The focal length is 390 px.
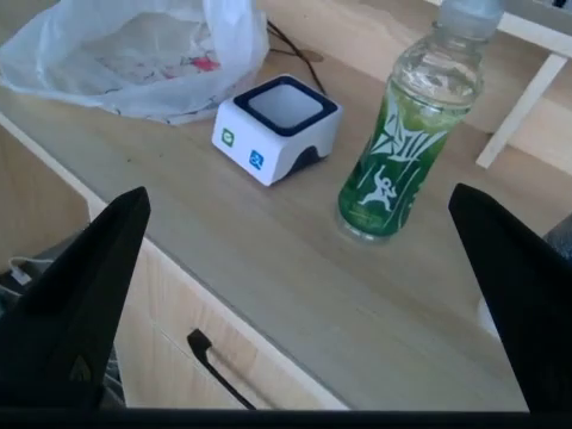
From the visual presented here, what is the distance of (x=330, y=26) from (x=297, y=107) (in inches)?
13.91

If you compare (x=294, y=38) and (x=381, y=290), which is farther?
(x=294, y=38)

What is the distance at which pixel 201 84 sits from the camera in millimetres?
487

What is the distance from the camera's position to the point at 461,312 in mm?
364

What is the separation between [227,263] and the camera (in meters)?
0.36

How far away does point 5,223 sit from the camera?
121.4 cm

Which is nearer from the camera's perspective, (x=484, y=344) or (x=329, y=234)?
(x=484, y=344)

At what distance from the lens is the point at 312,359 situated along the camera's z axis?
1.015 ft

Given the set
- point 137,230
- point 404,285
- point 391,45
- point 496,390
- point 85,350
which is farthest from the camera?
point 391,45

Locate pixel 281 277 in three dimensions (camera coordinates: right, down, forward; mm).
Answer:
(-4, 57, 358)

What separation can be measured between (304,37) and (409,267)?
0.53 meters

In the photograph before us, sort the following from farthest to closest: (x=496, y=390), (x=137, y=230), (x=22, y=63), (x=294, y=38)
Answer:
(x=294, y=38) → (x=22, y=63) → (x=496, y=390) → (x=137, y=230)

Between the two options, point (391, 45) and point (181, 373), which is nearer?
point (181, 373)

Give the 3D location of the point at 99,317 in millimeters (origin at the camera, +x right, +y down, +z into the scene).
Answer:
(-41, 23, 84)

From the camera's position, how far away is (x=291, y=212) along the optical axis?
414 millimetres

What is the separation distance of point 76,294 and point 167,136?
41.3cm

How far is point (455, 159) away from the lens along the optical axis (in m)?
0.55

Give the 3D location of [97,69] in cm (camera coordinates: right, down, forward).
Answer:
(-26.2, -20.1, 52.8)

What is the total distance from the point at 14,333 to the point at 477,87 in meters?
0.30

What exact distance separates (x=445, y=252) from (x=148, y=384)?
55.9 centimetres

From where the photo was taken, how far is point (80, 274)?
8.2cm

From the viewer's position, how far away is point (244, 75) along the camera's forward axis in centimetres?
52.7

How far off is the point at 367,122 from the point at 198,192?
292 mm
